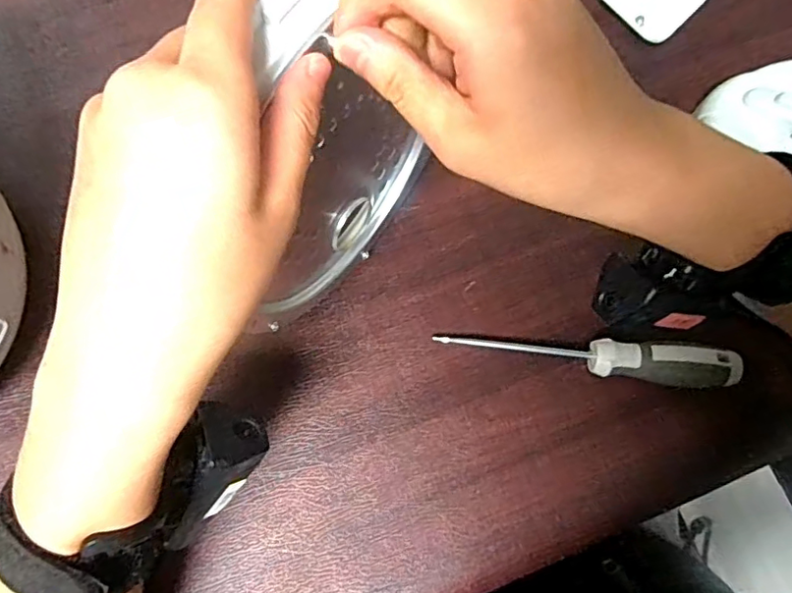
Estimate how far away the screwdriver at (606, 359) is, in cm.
36.2
